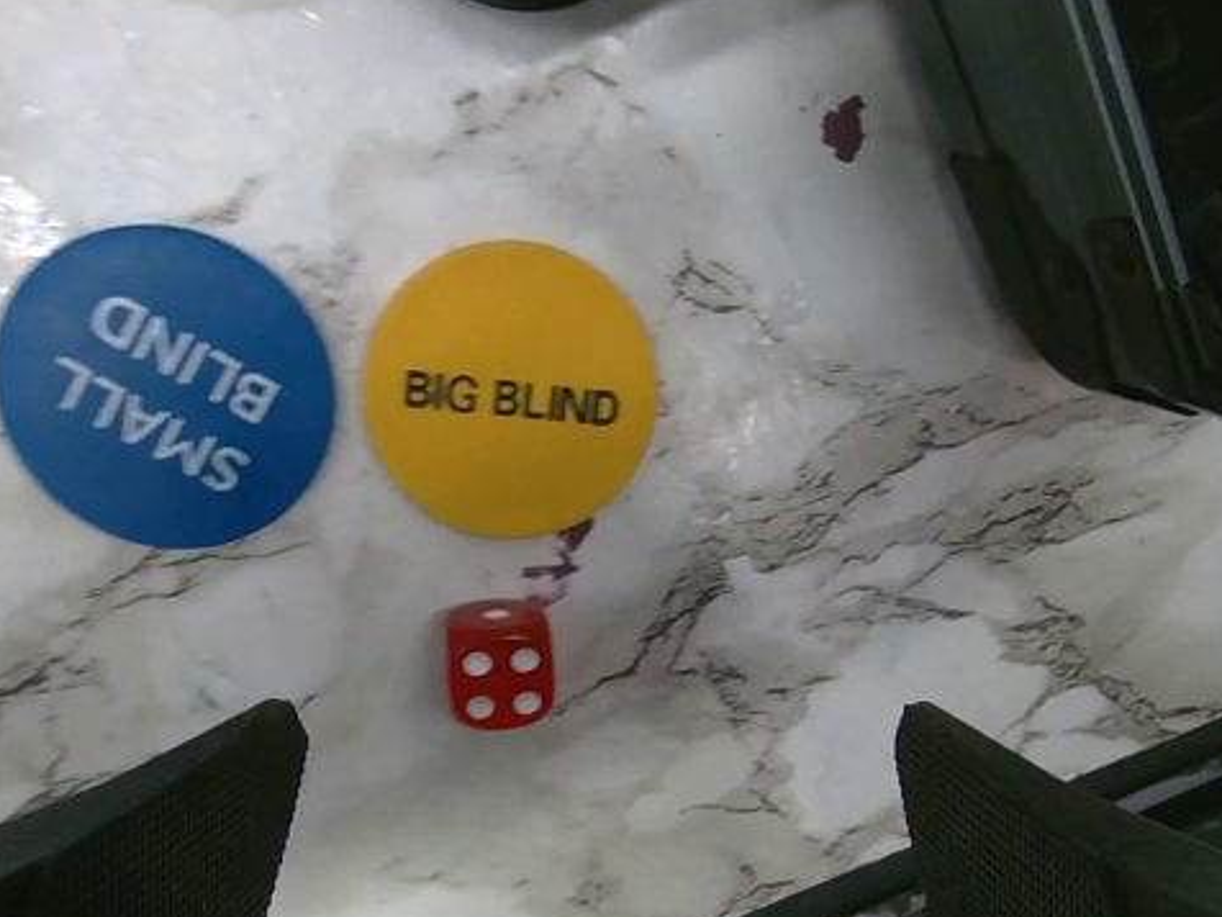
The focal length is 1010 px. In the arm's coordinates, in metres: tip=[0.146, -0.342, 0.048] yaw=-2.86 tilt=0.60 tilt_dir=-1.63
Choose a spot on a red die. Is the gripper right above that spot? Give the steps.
Red die: pixel (499, 648)
Where the gripper would land: (561, 643)
Offset right in the picture ≈ -0.013 m
Offset up in the picture ≈ 0.006 m
Picture right, in the arm's axes = (cos(yaw), sin(yaw)) = (cos(-2.86), sin(-2.86)) = (-0.961, -0.278)
Picture up, in the arm's axes = (-sin(yaw), cos(yaw)) = (0.278, -0.961)
Move = offset right · picture right + offset up · picture up = -0.013 · (-0.961, -0.278) + 0.006 · (0.278, -0.961) = (0.014, -0.002) m
New position = tip + move = (0.146, -0.342) + (0.014, -0.002) = (0.160, -0.344) m
Length of the move = √(0.014² + (-0.002)²) = 0.014 m
Lined up (within 0.02 m)? 0.014 < 0.02, so yes
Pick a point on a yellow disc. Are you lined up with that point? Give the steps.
Yellow disc: pixel (512, 366)
Where the gripper would land: (561, 643)
Offset right in the picture ≈ -0.008 m
Offset up in the picture ≈ 0.049 m
Picture right, in the arm's axes = (cos(yaw), sin(yaw)) = (cos(-2.86), sin(-2.86)) = (-0.961, -0.278)
Picture up, in the arm's axes = (-sin(yaw), cos(yaw)) = (0.278, -0.961)
Move = offset right · picture right + offset up · picture up = -0.008 · (-0.961, -0.278) + 0.049 · (0.278, -0.961) = (0.021, -0.045) m
New position = tip + move = (0.146, -0.342) + (0.021, -0.045) = (0.167, -0.387) m
Length of the move = √(0.021² + (-0.045)²) = 0.050 m
Lined up (within 0.02 m)? 0.050 ≥ 0.02, so no
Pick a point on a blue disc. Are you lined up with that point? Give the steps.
Blue disc: pixel (163, 368)
Where the gripper would land: (561, 643)
Offset right in the picture ≈ -0.061 m
Offset up in the picture ≈ 0.050 m
Picture right, in the arm's axes = (cos(yaw), sin(yaw)) = (cos(-2.86), sin(-2.86)) = (-0.961, -0.278)
Picture up, in the arm's axes = (-sin(yaw), cos(yaw)) = (0.278, -0.961)
Move = offset right · picture right + offset up · picture up = -0.061 · (-0.961, -0.278) + 0.050 · (0.278, -0.961) = (0.073, -0.031) m
New position = tip + move = (0.146, -0.342) + (0.073, -0.031) = (0.219, -0.373) m
Length of the move = √(0.073² + (-0.031)²) = 0.079 m
Lined up (within 0.02 m)? 0.079 ≥ 0.02, so no
